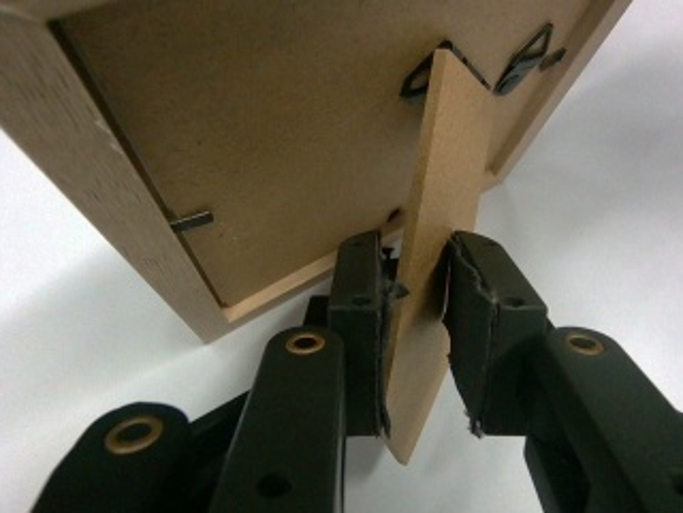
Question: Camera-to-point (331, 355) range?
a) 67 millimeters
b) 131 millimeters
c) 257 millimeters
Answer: a)

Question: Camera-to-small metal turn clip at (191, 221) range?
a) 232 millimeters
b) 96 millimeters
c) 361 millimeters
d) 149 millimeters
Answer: b)

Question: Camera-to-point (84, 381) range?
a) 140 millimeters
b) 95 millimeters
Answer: a)

